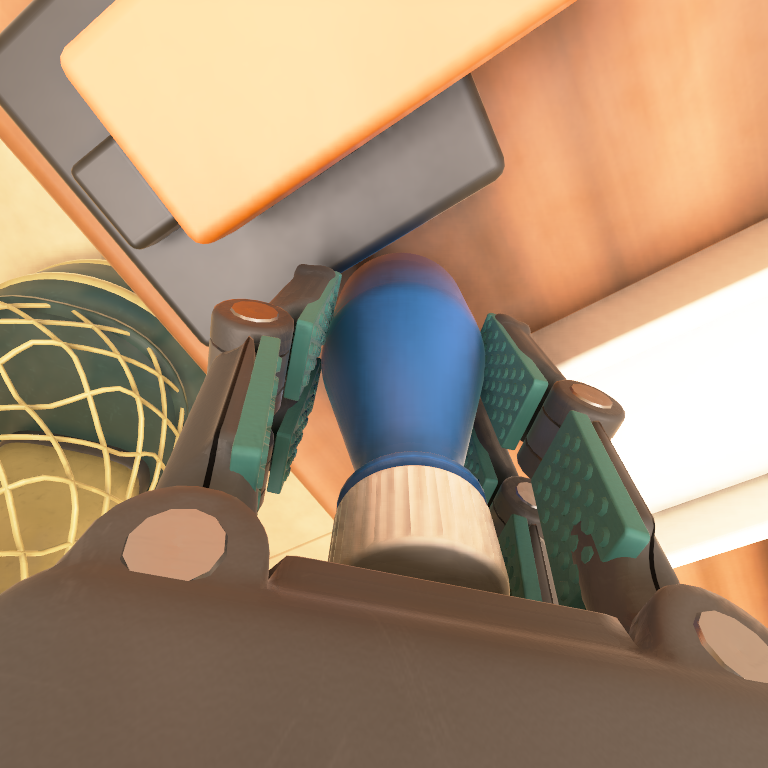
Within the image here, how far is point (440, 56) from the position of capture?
83 millimetres

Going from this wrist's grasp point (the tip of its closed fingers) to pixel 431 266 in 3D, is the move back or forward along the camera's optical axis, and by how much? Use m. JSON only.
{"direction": "forward", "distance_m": 0.022}

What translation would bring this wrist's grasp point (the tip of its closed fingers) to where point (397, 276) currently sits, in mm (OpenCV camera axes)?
(1, -34, 1)

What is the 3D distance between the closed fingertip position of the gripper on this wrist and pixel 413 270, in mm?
39

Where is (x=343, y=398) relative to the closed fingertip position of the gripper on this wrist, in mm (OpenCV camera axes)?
(-13, 3, -26)

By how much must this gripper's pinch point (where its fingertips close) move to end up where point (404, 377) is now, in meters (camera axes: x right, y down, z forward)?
(0.001, -0.002, -0.035)

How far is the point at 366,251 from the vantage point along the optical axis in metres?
0.138

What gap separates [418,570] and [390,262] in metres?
0.112

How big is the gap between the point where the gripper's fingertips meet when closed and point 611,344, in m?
0.079

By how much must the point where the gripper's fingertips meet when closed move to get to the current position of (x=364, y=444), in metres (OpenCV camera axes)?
(-0.007, 0.012, -0.042)

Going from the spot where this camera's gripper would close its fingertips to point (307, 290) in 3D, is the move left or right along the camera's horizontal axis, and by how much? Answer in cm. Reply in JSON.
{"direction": "left", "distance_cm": 2.2}

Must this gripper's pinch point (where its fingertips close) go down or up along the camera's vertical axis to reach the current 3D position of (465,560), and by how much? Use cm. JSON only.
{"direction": "down", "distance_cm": 2.3}

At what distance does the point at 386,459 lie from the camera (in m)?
0.073

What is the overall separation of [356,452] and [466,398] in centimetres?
3.0

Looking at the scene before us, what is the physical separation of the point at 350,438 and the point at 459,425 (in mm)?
24

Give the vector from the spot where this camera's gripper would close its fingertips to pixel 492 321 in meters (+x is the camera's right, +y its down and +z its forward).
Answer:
(0.030, -0.020, 0.001)

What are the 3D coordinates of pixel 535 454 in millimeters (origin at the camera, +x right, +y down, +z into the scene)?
(34, 16, 97)

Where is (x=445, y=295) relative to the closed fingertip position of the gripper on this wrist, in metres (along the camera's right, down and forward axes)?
(0.014, -0.026, -0.006)

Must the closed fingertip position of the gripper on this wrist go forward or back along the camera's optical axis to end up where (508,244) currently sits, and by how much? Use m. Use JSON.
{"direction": "forward", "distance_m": 0.035}

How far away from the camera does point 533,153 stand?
0.149 metres
